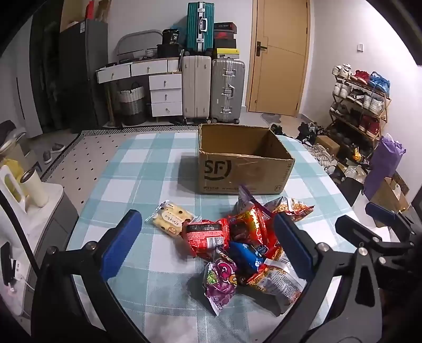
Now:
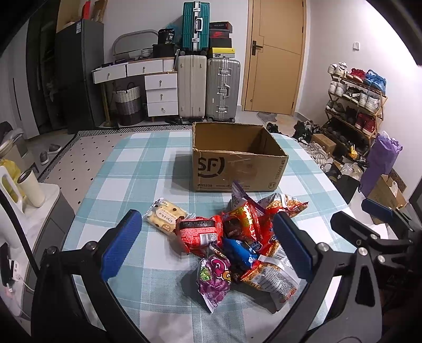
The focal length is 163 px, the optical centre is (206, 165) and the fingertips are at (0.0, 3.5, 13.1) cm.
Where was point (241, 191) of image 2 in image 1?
[248, 195]
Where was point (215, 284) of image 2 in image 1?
[221, 287]
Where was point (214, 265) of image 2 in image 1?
[220, 268]
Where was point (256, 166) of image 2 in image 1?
[263, 169]
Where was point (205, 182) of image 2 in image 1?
[212, 185]
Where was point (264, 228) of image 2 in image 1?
[270, 232]
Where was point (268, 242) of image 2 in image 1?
[274, 246]
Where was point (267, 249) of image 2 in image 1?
[273, 252]
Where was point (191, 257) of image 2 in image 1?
[197, 260]
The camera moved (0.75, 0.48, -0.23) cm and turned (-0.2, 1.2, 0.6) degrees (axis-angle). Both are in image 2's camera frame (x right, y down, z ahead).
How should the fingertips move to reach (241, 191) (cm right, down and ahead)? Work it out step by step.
Same point in image 1: (248, 195)
Lens distortion: small
Corrected for the turn = (248, 195) rotated by (0.2, -1.2, -0.6) degrees = (245, 194)
Disparity in x = 245 − 241 = 4 px, too small to triangulate
Estimated depth ≈ 30.9 cm
Right of the camera ≈ 6.8 cm
Down from the camera ≈ 5.2 cm
From the fingertips = (right, down, depth) − fingertips = (6.8, 5.2, 30.9) − (0.0, 3.5, 13.1) = (6.8, 1.7, 17.8) cm
Is that point where the fingertips would close? no
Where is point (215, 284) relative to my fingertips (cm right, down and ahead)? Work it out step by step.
Same point in image 1: (221, 287)
Lens distortion: too large to triangulate
Estimated depth ≈ 19.9 cm
Right of the camera ≈ 1.3 cm
Down from the camera ≈ 18.1 cm
From the fingertips = (right, down, depth) − fingertips = (1.3, 18.1, 19.9) − (0.0, 3.5, 13.1) = (1.3, 14.6, 6.8) cm
Is that point where the fingertips would close? no
